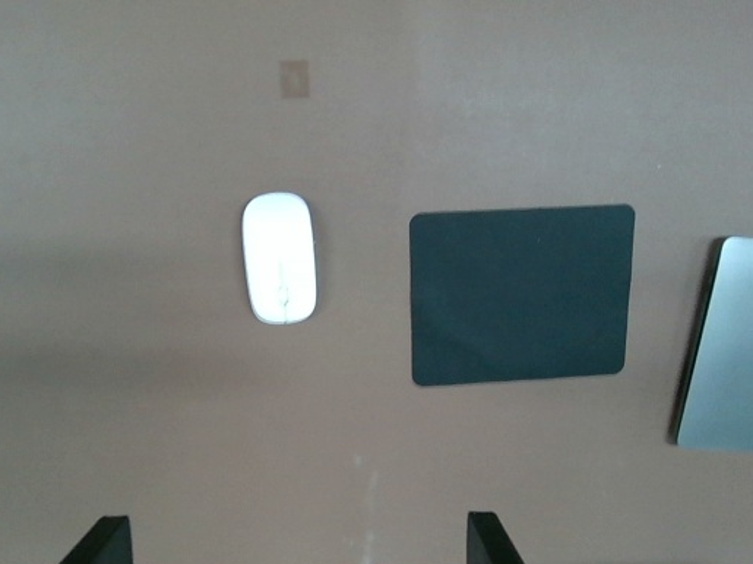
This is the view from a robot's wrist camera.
How far up or down in the gripper frame must the TCP shift to be aligned with the white oval mouse? Answer: up 11.3 cm
The white oval mouse: left or right of the hand? Answer: left
how far till the fingertips are even with the white oval mouse Answer: 33.2 cm
